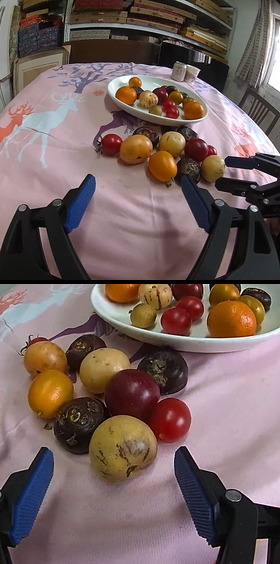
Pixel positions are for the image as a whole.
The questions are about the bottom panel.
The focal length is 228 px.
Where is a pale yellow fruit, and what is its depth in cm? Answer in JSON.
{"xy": [122, 447], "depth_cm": 12.0}
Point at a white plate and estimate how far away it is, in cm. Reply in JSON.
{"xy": [191, 344], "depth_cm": 17.7}
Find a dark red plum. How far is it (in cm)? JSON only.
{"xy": [131, 394], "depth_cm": 14.8}
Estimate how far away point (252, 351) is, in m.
0.194
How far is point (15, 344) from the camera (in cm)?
28.3
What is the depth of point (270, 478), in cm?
11.4
